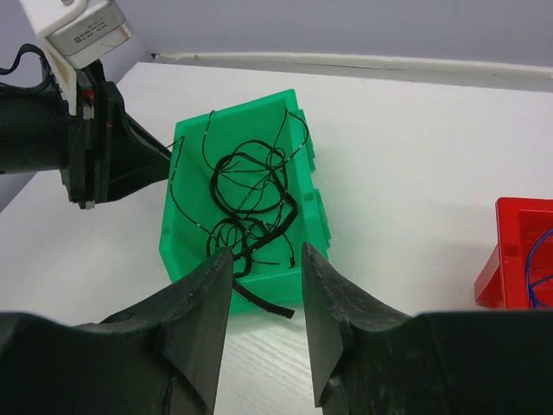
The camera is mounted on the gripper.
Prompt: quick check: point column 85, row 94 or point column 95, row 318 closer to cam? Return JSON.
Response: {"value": "point column 85, row 94"}

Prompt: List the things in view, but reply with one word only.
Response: Cables

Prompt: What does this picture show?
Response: Dark gripper fingers reach toward a green bin of black cables on a white table, with another robot gripper at the left.

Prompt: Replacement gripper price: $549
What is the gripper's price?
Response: $549

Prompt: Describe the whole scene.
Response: A green bin holding tangled black cables sits on a white table, with part of a red bin holding a blue cable at the right edge. A black and white robot gripper comes in from the left, and two dark gripper fingers point in from the bottom. Behind the table is a plain grey surface.

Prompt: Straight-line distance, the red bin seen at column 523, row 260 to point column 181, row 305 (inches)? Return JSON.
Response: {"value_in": 7.0}

